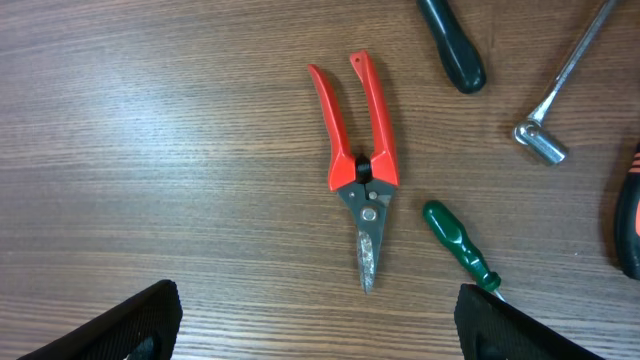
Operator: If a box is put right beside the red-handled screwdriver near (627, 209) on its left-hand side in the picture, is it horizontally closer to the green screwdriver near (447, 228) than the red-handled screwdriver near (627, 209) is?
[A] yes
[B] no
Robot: [A]
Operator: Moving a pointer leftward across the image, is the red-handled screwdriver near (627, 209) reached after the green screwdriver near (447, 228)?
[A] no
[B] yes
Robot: [A]
